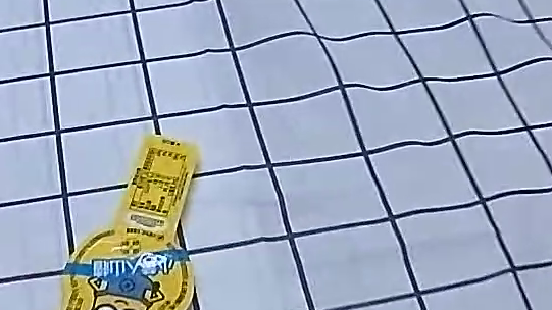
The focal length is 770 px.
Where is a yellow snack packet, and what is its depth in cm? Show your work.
Pixel: (130, 282)
Opposite edges: (82, 239), (193, 291)
Span in the image = √((193 − 82)² + (291 − 239)²) = 123 px
Physical span ≈ 5.0 cm
Distance from the camera = focal length × physical span / span in the image = 770 × 5.0 / 123 = 31.3 cm
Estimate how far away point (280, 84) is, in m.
0.375
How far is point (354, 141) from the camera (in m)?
0.357
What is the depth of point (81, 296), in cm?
29.5
